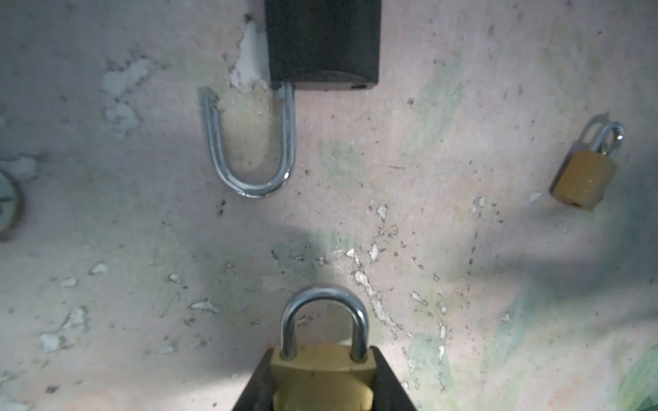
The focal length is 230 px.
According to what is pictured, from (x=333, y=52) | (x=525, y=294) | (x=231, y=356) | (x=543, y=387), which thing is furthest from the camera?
(x=543, y=387)

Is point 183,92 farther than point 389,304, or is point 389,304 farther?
point 389,304

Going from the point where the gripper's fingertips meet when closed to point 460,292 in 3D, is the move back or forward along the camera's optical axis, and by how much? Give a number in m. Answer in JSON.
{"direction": "forward", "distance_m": 0.019}

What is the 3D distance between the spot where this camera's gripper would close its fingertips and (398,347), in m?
0.045

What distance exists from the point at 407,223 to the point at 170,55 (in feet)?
0.314

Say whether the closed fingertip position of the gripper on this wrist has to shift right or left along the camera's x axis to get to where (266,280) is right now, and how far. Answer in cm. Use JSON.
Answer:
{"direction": "left", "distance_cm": 2.0}

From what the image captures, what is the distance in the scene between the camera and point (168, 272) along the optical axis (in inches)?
3.19

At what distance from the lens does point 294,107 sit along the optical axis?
73mm

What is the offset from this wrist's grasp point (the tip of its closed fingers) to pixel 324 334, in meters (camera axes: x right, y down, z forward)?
(0.003, -0.005, 0.008)

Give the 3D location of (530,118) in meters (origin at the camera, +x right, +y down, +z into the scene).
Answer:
(0.087, -0.041, 0.095)

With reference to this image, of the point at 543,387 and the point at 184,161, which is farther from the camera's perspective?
the point at 543,387

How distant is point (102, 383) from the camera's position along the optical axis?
87 mm

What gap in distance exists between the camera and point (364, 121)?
0.081 metres

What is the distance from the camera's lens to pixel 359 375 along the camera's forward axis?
0.076m

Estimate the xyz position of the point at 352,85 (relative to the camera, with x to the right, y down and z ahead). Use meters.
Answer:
(0.010, -0.039, 0.070)

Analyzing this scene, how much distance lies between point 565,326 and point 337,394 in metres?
0.158

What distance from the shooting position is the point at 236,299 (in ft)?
0.293

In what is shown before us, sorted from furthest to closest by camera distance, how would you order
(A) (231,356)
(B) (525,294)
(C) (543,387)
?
(C) (543,387)
(B) (525,294)
(A) (231,356)

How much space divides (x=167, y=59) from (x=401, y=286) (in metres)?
0.113

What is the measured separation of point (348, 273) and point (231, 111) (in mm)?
70

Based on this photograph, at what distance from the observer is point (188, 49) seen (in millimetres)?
66

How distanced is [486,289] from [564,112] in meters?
0.080

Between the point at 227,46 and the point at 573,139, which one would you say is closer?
the point at 227,46

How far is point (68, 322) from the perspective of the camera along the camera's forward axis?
7.9cm

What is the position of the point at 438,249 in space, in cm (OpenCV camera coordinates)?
(5.3, 1.1, 10.4)

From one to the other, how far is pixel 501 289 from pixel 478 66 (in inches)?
3.89

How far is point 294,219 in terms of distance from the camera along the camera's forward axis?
0.086 metres
